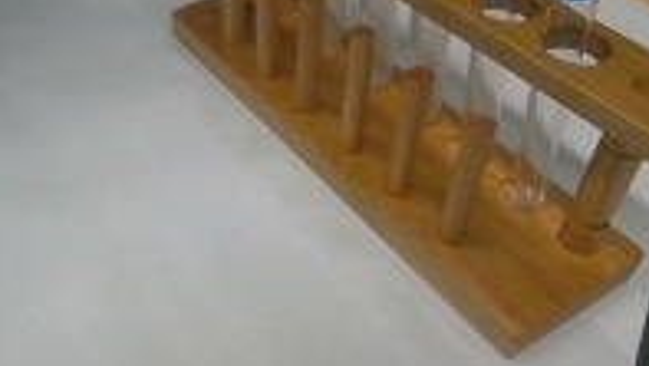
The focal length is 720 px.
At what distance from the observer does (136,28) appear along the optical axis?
389 mm

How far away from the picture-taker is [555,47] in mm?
256

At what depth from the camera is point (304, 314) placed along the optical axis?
266 mm

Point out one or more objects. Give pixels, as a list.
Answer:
- rack (492, 117)

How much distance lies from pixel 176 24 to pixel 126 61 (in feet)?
0.11

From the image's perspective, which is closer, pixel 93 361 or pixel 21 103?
pixel 93 361

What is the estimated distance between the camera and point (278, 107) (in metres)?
0.32

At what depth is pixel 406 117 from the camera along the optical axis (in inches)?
10.35

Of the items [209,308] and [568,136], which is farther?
[568,136]

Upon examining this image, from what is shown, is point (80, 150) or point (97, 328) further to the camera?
point (80, 150)

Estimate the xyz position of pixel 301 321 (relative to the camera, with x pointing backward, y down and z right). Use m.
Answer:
(-0.263, 0.051, -0.009)

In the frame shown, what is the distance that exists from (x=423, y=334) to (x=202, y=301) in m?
0.08

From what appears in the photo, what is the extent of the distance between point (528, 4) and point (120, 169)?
0.18 metres

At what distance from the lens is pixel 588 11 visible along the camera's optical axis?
0.788 feet

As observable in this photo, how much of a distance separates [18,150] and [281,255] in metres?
0.14

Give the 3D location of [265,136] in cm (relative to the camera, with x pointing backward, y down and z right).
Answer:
(-33.3, -2.1, -2.8)

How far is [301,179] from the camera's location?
31.5cm

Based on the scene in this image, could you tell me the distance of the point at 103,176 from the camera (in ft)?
1.01
